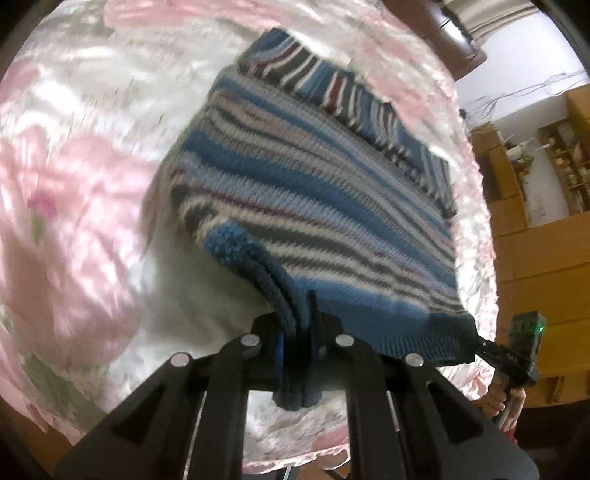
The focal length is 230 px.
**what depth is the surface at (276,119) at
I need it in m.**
0.225 m

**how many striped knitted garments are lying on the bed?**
just one

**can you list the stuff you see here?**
a striped knit sweater, a floral bedspread, black grippers, a person's hand, wooden furniture and some shelves.

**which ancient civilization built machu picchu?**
the inca built it in the 15th century.

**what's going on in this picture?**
a black gripper is reaching over a striped knitted sweater laid on a shiny floral bedspread, with a hand holding another black device off to the right.

